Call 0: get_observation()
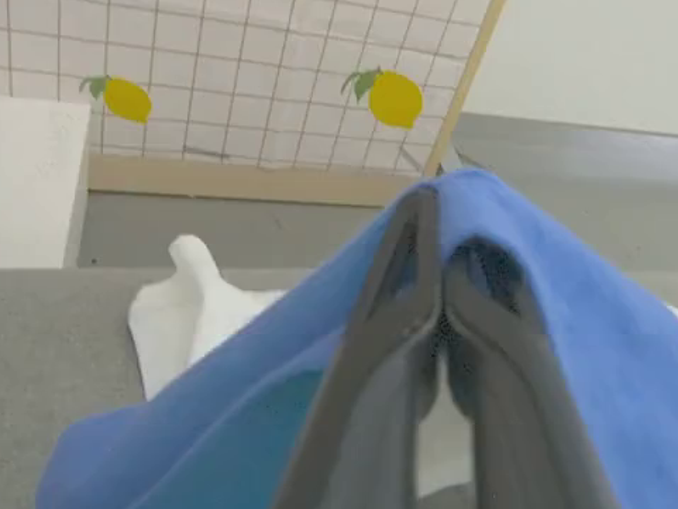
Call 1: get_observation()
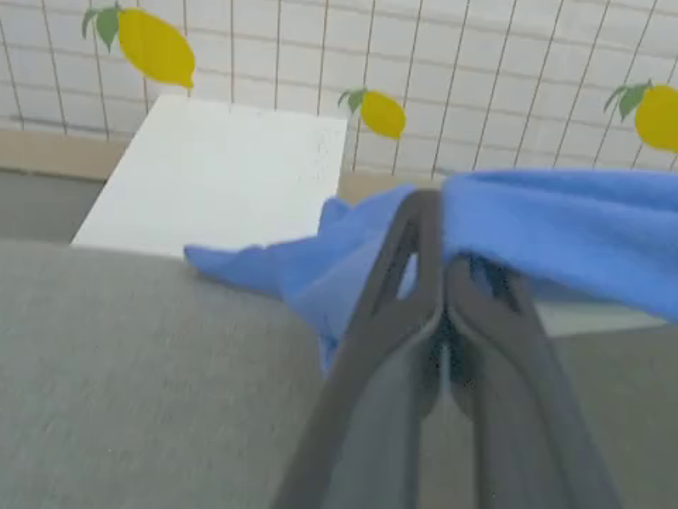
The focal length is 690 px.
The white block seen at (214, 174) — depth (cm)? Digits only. 72.9
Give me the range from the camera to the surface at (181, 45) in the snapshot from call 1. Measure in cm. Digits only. 76.8
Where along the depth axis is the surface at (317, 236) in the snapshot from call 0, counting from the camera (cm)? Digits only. 100.7
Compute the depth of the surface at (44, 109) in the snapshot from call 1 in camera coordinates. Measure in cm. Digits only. 84.4
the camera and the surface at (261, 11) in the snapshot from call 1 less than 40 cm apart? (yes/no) No
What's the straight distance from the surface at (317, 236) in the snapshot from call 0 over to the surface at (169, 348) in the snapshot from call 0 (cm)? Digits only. 61.8
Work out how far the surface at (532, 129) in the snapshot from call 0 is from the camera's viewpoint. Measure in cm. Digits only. 135.6
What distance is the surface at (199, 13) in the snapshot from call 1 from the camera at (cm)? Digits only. 73.9
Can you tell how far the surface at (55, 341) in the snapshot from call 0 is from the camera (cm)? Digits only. 38.9
